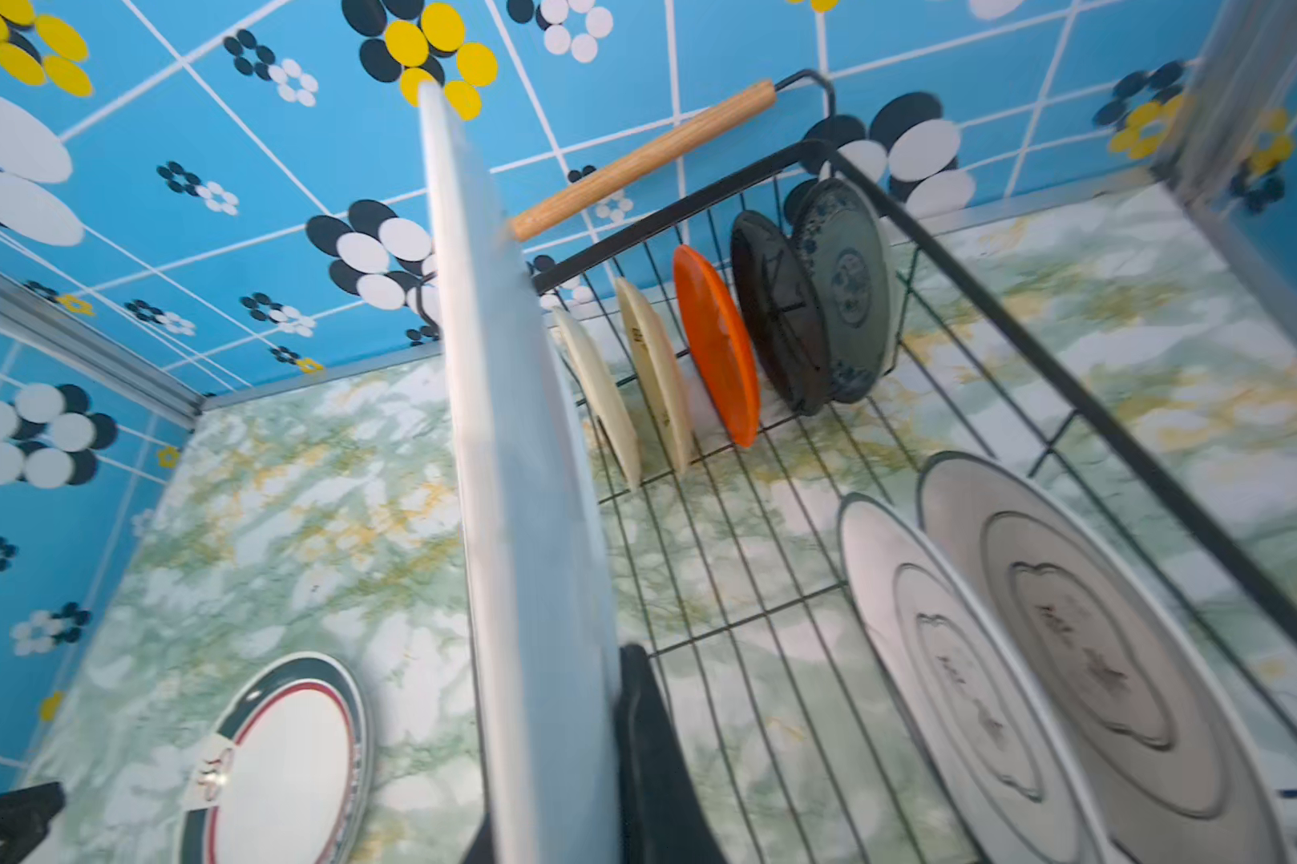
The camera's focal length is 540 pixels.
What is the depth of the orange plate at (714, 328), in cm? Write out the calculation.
Actual size ≈ 12.7 cm
Edge pixels: (677, 249), (757, 429)
Apparent size = sqrt((757 - 677)^2 + (429 - 249)^2) = 197 px
Distance from the camera = focal length * actual size / apparent size = 540 * 12.7 / 197 = 34.8 cm
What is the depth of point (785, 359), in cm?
37.3
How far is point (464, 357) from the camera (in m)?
0.07
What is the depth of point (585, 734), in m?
0.07
